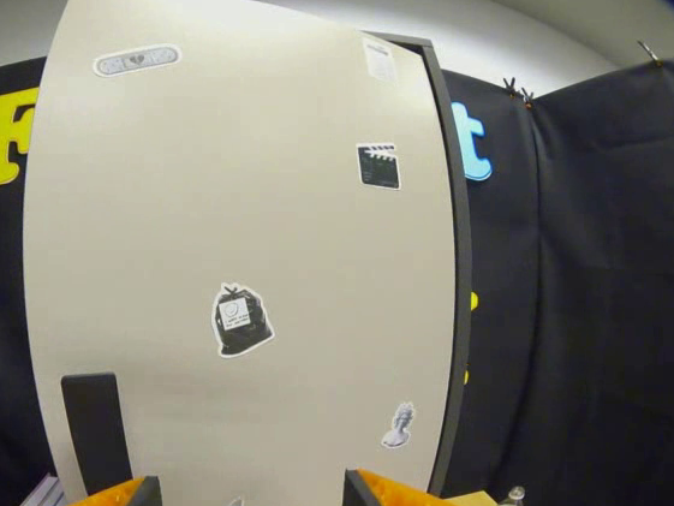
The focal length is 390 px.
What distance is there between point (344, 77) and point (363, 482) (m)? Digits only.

0.348

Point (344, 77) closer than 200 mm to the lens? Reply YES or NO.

NO.

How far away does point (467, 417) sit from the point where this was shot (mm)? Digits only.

1043

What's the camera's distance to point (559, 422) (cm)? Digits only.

97.6

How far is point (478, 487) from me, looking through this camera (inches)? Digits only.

42.3

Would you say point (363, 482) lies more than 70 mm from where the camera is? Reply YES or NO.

YES.

